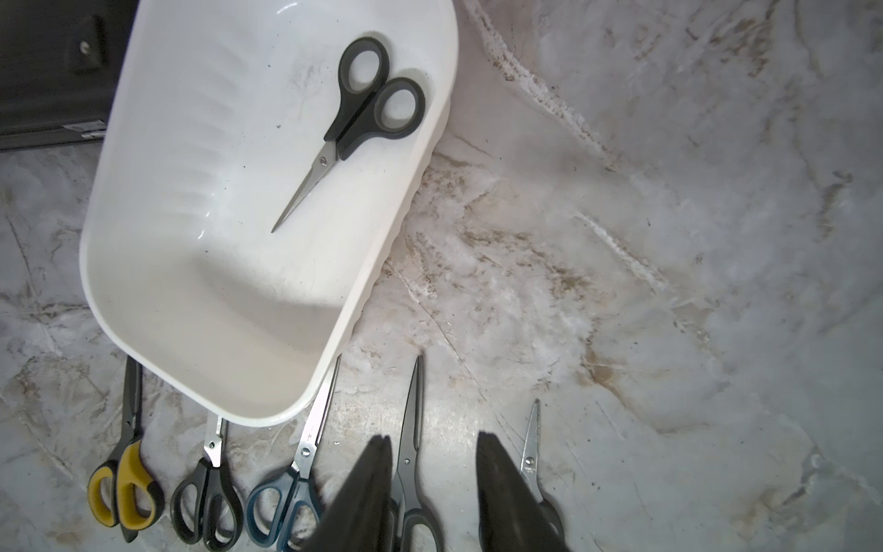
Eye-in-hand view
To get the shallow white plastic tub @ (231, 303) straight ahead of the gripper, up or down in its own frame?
Shift down.

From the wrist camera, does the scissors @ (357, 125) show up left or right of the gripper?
The answer is left.

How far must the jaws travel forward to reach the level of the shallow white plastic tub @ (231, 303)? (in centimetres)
14.8 cm.

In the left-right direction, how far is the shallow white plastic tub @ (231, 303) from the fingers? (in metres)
Around 0.165 m left.

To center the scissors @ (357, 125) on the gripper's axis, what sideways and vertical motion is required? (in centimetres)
It's 5.3 cm left and 7.9 cm up.

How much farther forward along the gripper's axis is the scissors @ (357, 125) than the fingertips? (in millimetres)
About 159 mm along the axis.

